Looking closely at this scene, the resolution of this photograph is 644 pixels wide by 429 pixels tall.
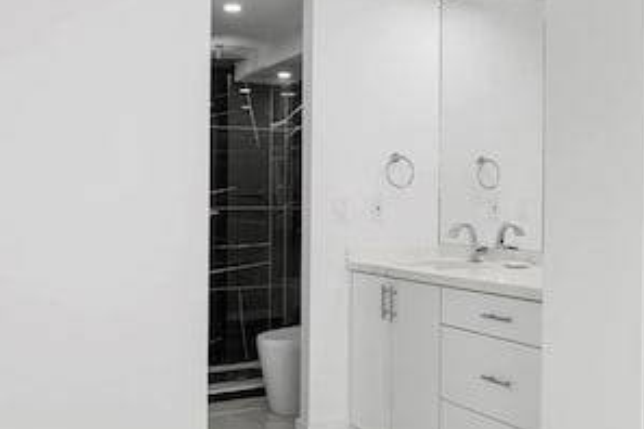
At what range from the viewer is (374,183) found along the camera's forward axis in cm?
361

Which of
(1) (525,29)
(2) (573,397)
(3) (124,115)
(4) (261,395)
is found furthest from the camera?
(4) (261,395)

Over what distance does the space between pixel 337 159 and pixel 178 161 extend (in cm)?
113

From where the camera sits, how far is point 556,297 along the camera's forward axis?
2114 millimetres

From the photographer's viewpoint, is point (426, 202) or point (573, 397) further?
point (426, 202)

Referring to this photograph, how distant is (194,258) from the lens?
2.61m

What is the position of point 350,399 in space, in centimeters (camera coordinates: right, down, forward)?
(14, 97, 355)

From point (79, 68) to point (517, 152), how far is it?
2.09 m

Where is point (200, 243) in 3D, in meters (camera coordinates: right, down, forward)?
(-0.48, 0.11, 2.63)

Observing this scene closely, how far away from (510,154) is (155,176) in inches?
70.8

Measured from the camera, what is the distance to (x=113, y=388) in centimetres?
245

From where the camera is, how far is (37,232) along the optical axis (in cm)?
230

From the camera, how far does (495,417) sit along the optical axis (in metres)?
2.66

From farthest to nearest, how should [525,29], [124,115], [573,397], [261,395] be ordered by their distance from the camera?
[261,395] → [525,29] → [124,115] → [573,397]

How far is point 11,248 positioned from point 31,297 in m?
0.19

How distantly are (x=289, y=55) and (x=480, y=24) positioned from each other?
1529 mm

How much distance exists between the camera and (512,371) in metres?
2.58

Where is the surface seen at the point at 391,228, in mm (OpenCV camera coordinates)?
(372, 74, 3671)

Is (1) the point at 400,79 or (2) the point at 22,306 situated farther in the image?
(1) the point at 400,79

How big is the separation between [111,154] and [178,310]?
25.5 inches

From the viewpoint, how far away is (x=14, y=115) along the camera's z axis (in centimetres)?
224

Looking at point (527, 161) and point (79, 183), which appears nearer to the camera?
point (79, 183)

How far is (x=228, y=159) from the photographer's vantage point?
461cm
